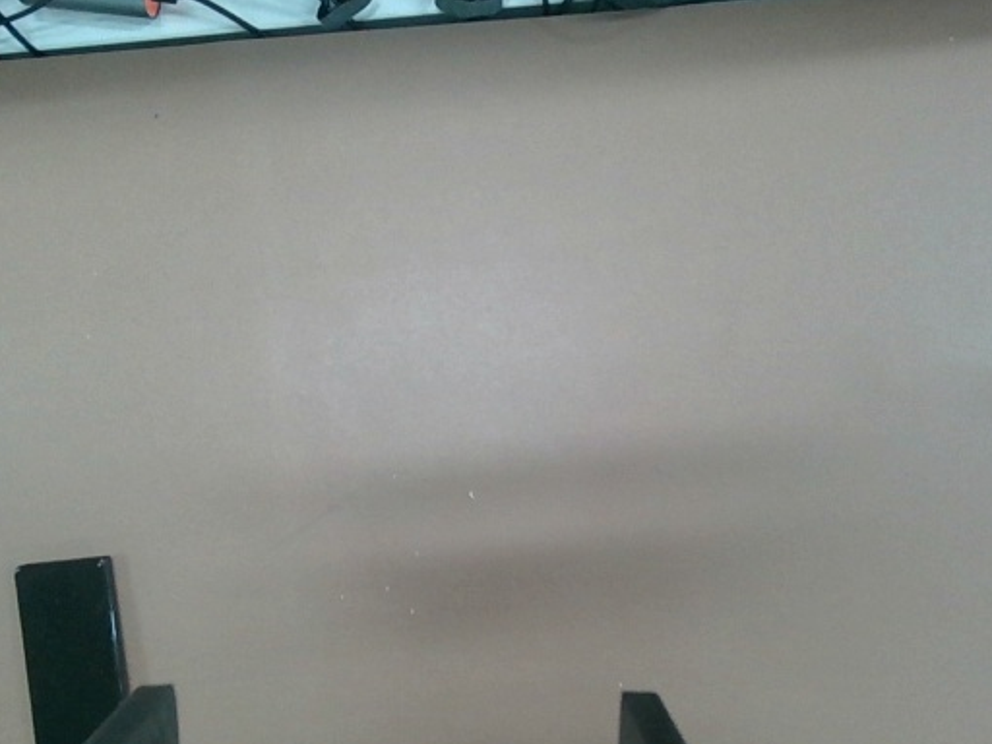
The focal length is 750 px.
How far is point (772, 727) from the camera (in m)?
0.554
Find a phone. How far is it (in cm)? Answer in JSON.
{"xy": [66, 597], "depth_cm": 55.8}
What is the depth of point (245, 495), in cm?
55.6
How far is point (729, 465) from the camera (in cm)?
54.5
